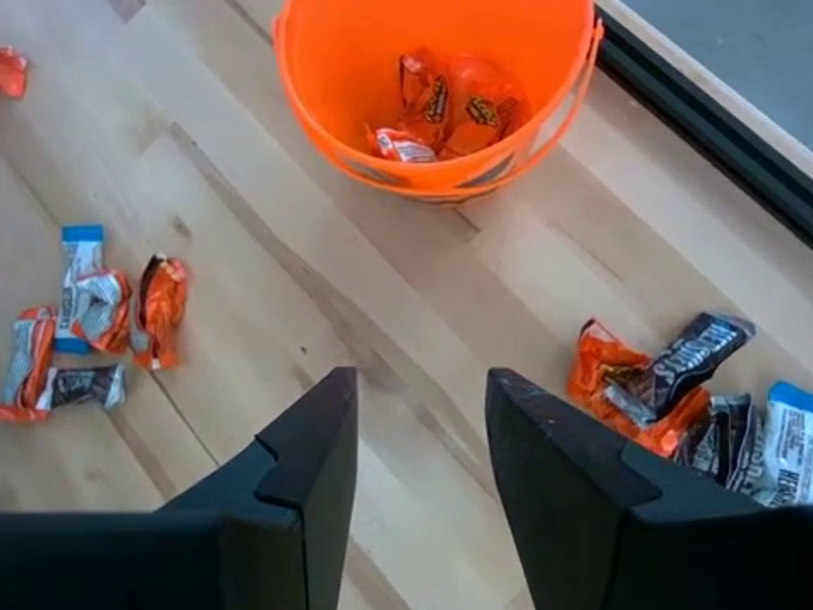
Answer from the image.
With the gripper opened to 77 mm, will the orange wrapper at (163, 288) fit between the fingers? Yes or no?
yes
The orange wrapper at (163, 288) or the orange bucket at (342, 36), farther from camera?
the orange wrapper
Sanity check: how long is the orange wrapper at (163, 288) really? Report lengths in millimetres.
~77 mm
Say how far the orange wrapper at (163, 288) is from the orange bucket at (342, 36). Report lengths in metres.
~0.199 m
